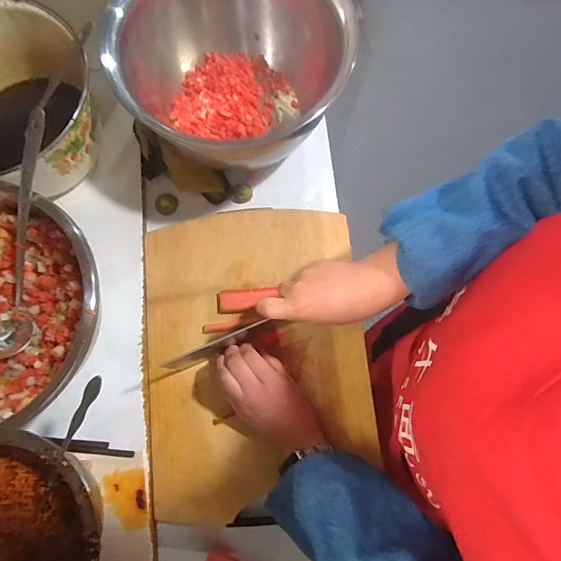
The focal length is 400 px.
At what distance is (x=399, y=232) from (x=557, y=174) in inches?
4.89

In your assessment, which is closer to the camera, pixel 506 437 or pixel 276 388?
pixel 506 437

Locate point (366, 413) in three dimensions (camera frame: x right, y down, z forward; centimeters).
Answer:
(10.7, 16.7, 49.6)

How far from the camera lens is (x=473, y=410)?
0.816 feet

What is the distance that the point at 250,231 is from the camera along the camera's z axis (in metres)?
0.560

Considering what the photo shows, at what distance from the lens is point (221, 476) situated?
47.7cm

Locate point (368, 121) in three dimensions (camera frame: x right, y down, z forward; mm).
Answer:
(485, -876, 2248)

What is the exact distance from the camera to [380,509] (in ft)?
1.221

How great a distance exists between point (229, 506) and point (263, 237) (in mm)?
343

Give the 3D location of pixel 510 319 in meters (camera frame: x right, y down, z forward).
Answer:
(0.147, 0.025, 0.257)

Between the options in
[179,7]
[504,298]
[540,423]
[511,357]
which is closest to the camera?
[540,423]

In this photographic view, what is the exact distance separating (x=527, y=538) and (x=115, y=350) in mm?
460

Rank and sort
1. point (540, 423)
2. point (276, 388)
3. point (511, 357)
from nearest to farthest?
1. point (540, 423)
2. point (511, 357)
3. point (276, 388)

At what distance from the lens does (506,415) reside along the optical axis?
0.223m

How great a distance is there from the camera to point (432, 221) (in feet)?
1.119

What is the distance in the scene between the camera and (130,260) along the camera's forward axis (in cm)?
54.2

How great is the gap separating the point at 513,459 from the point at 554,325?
0.257 feet

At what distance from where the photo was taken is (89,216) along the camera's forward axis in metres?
0.563

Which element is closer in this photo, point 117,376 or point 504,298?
point 504,298

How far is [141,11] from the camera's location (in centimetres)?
46.8

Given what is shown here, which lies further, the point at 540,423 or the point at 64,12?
the point at 64,12

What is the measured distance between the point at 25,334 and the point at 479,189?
52.2 cm

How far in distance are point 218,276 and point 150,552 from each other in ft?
1.128
